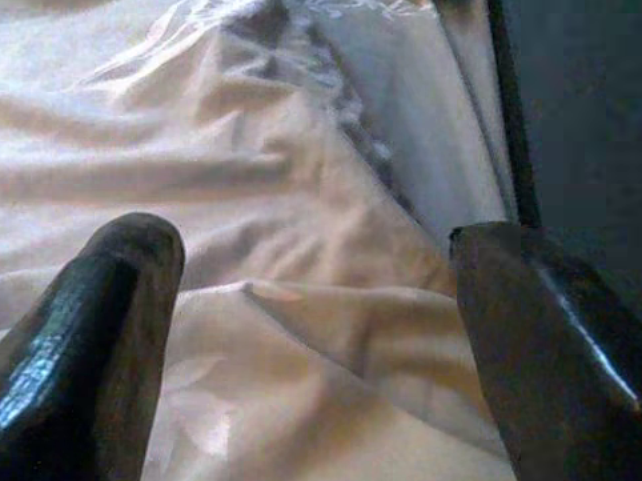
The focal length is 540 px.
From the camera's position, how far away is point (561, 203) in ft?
1.049

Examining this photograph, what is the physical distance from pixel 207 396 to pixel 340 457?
53mm

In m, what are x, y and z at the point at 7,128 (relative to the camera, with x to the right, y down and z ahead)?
(-0.173, -0.062, 0.288)

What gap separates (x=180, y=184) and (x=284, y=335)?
0.100 m

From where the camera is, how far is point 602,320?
6.6 cm

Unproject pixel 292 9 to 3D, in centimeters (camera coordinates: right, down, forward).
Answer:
(-1.9, -14.7, 33.9)

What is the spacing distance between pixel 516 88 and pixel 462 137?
0.182 ft

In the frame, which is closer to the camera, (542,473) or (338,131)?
(542,473)

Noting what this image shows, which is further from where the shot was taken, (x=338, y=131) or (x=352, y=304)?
(x=338, y=131)

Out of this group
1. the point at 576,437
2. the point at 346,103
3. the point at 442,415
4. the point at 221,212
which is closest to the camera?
the point at 576,437

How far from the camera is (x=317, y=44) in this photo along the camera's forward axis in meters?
0.334

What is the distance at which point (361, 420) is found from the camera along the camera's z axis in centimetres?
17.5

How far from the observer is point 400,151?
1.376 feet

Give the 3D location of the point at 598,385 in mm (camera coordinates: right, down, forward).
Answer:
(32, 17, 61)

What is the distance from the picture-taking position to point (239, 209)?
0.781ft

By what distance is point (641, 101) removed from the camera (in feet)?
0.793

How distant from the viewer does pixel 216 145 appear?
0.844 feet

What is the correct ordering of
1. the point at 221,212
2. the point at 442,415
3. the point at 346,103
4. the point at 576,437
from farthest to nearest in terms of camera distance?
the point at 346,103
the point at 221,212
the point at 442,415
the point at 576,437

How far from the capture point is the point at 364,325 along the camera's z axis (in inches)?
7.71

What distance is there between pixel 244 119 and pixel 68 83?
12.2 centimetres

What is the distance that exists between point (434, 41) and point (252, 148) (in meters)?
0.306

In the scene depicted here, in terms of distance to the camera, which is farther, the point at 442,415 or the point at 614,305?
the point at 442,415
